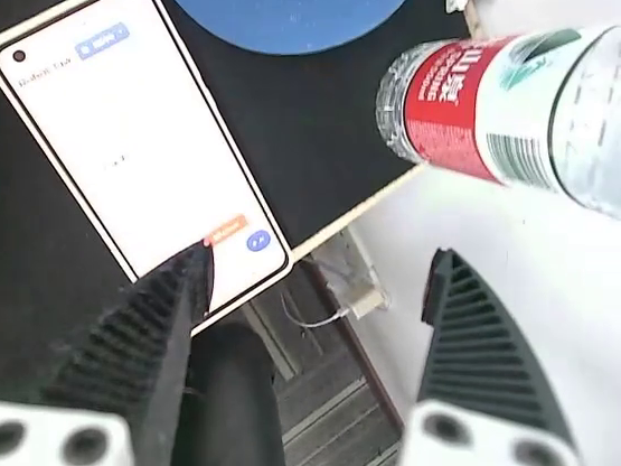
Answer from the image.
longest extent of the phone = 161 mm.
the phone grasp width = 78 mm.
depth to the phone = 232 mm.
